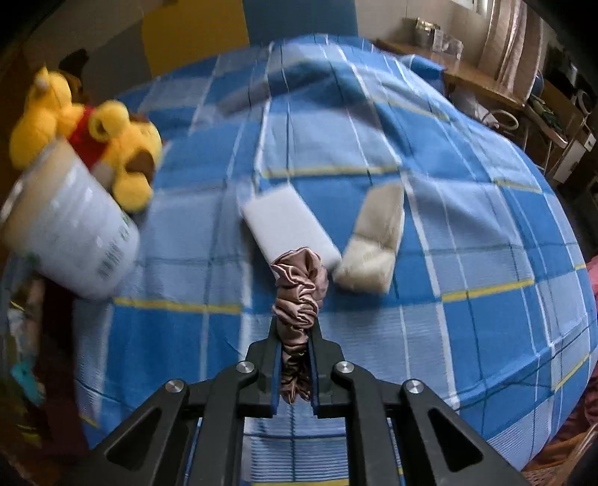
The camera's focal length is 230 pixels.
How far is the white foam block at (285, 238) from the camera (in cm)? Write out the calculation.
Real size ≈ 5.8 cm
Opposite edges: (263, 254), (315, 218)
Size in the image = √((315 - 263)² + (254 - 218)²) = 63 px
Distance = focal length × real size / size in the image = 230 × 5.8 / 63 = 21.2 cm
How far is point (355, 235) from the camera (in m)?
0.200
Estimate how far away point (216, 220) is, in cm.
23.5
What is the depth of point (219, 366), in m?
0.171
